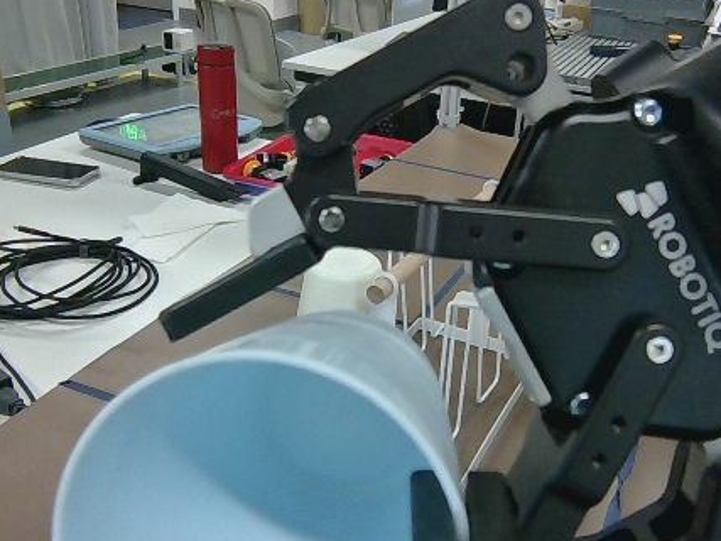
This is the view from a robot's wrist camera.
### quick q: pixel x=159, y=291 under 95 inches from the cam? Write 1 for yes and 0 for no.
1

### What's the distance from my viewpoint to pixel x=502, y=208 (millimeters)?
about 162 millimeters

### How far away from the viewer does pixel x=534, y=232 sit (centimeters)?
about 16.0 centimeters

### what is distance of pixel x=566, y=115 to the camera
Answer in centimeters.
about 16.5 centimeters

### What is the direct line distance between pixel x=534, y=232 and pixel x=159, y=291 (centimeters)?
about 91.3 centimeters

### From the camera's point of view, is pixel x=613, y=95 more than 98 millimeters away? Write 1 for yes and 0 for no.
1

